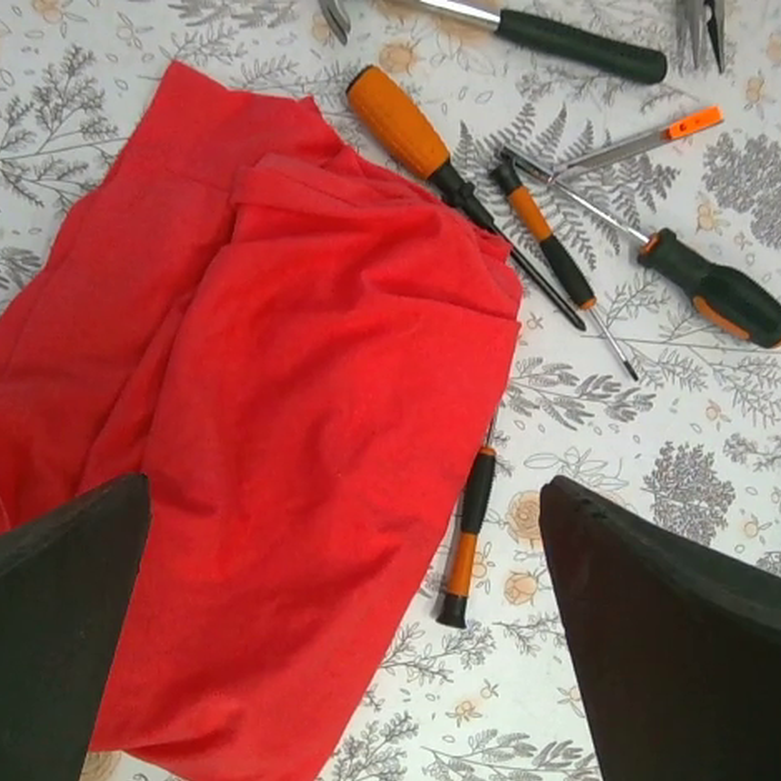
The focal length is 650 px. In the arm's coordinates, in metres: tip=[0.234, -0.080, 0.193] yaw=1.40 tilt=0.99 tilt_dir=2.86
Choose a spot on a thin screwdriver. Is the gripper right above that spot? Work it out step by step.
Thin screwdriver: pixel (570, 275)
Going straight down, the gripper lands at: (287, 482)
Gap right in the image ≈ 0.157 m
Gap up in the image ≈ 0.115 m
Image right, in the arm's axes = (cos(yaw), sin(yaw)) = (cos(1.40), sin(1.40)) = (0.170, 0.985)
Image up, in the arm's axes = (-sin(yaw), cos(yaw)) = (-0.985, 0.170)
Move = gap right × image right + gap up × image up = 0.157 × (0.170, 0.985) + 0.115 × (-0.985, 0.170) = (-0.087, 0.174) m
Target = tip + move = (0.234, -0.080) + (-0.087, 0.174) = (0.147, 0.094) m
Distance to move = √((-0.087)² + 0.174²) = 0.195 m
Lined up (within 0.02 m)? 0.195 ≥ 0.02, so no
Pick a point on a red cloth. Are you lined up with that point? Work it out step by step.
Red cloth: pixel (260, 324)
Going straight down, the gripper lands at: (287, 482)
Gap right in the image ≈ -0.014 m
Gap up in the image ≈ 0.072 m
Image right, in the arm's axes = (cos(yaw), sin(yaw)) = (cos(1.40), sin(1.40)) = (0.170, 0.985)
Image up, in the arm's axes = (-sin(yaw), cos(yaw)) = (-0.985, 0.170)
Move = gap right × image right + gap up × image up = -0.014 × (0.170, 0.985) + 0.072 × (-0.985, 0.170) = (-0.073, -0.002) m
Target = tip + move = (0.234, -0.080) + (-0.073, -0.002) = (0.161, -0.082) m
Distance to move = √((-0.073)² + (-0.002)²) = 0.073 m
Lined up (within 0.02 m)? 0.073 ≥ 0.02, so no
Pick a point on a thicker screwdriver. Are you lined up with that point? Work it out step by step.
Thicker screwdriver: pixel (378, 98)
Going straight down, the gripper lands at: (287, 482)
Gap right in the image ≈ 0.044 m
Gap up in the image ≈ 0.198 m
Image right, in the arm's axes = (cos(yaw), sin(yaw)) = (cos(1.40), sin(1.40)) = (0.170, 0.985)
Image up, in the arm's axes = (-sin(yaw), cos(yaw)) = (-0.985, 0.170)
Move = gap right × image right + gap up × image up = 0.044 × (0.170, 0.985) + 0.198 × (-0.985, 0.170) = (-0.188, 0.077) m
Target = tip + move = (0.234, -0.080) + (-0.188, 0.077) = (0.046, -0.003) m
Distance to move = √((-0.188)² + 0.077²) = 0.203 m
Lined up (within 0.02 m)? 0.203 ≥ 0.02, so no
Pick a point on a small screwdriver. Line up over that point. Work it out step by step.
Small screwdriver: pixel (725, 294)
Going straight down, the gripper lands at: (287, 482)
Gap right in the image ≈ 0.242 m
Gap up in the image ≈ 0.105 m
Image right, in the arm's axes = (cos(yaw), sin(yaw)) = (cos(1.40), sin(1.40)) = (0.170, 0.985)
Image up, in the arm's axes = (-sin(yaw), cos(yaw)) = (-0.985, 0.170)
Move = gap right × image right + gap up × image up = 0.242 × (0.170, 0.985) + 0.105 × (-0.985, 0.170) = (-0.062, 0.256) m
Target = tip + move = (0.234, -0.080) + (-0.062, 0.256) = (0.172, 0.176) m
Distance to move = √((-0.062)² + 0.256²) = 0.263 m
Lined up before the move (within 0.02 m)? 0.263 ≥ 0.02, so no
